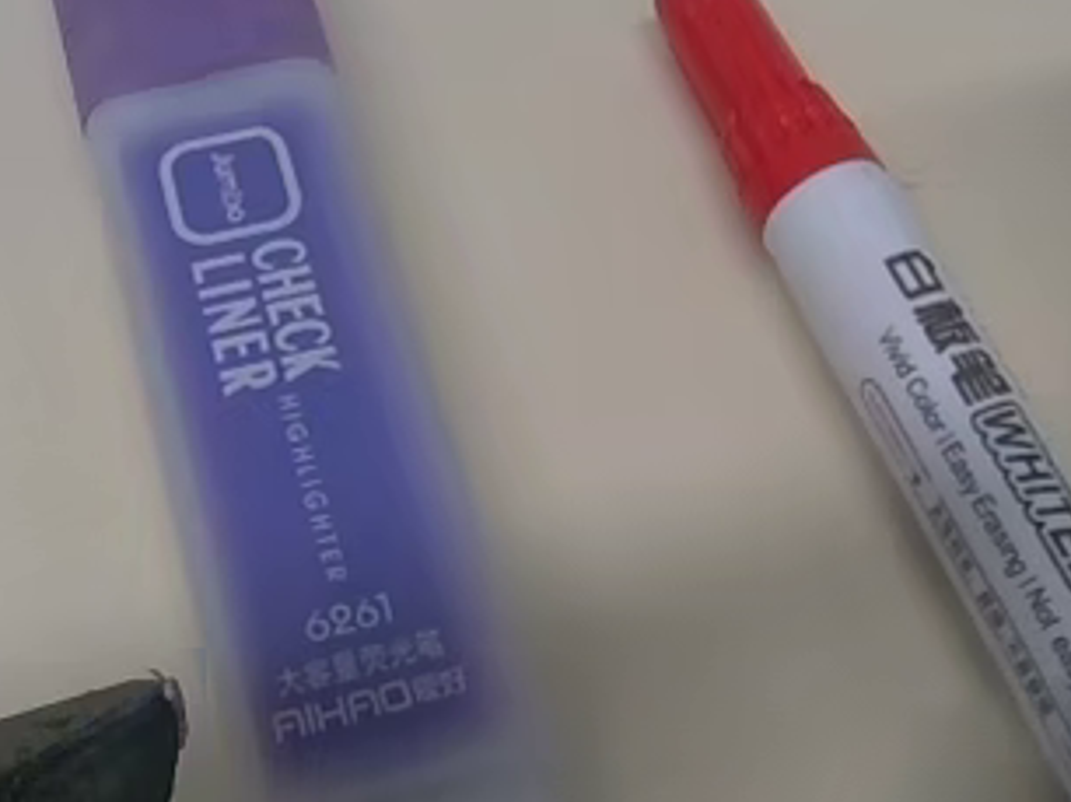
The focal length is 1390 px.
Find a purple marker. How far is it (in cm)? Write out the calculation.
Position in the image: (306, 443)
Edges: (152, 383), (403, 319)
Span in the image = sqrt((403 - 152)**2 + (383 - 319)**2) = 259 px
True span ~ 2.3 cm
Distance = focal length * true span / span in the image = 1390 * 2.3 / 259 = 12.3 cm
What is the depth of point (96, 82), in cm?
13.0
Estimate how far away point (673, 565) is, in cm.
13.2
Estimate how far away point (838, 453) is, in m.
0.137
